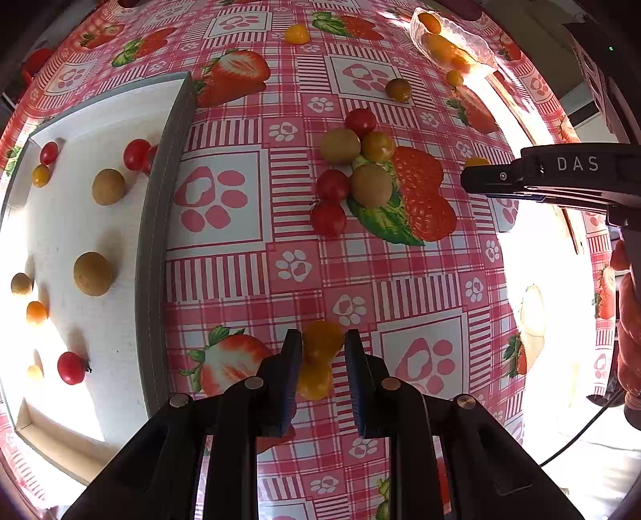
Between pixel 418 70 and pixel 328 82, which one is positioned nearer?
pixel 328 82

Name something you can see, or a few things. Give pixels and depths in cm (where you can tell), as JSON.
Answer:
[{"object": "white tray", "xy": [64, 239]}, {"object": "pink checked worktop", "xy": [421, 275], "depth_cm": 14.9}]

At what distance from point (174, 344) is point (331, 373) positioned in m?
0.090

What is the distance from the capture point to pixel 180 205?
0.417ft

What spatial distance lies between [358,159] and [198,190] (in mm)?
104

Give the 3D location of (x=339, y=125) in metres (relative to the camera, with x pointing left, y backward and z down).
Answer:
(-0.012, -0.153, -0.105)

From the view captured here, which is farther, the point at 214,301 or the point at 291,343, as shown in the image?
the point at 214,301

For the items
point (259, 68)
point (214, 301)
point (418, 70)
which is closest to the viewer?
point (214, 301)

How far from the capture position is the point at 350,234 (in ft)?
0.473

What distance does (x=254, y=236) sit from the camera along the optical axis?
0.134m

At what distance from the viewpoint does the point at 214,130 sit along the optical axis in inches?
5.35

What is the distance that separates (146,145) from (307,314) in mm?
149

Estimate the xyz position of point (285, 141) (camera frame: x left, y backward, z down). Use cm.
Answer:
(2.4, -14.5, -8.7)

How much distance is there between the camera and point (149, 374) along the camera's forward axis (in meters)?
0.089

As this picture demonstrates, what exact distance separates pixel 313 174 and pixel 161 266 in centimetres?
10.5

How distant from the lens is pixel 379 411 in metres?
0.068

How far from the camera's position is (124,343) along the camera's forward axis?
0.108m

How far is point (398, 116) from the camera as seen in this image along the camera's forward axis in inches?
6.51
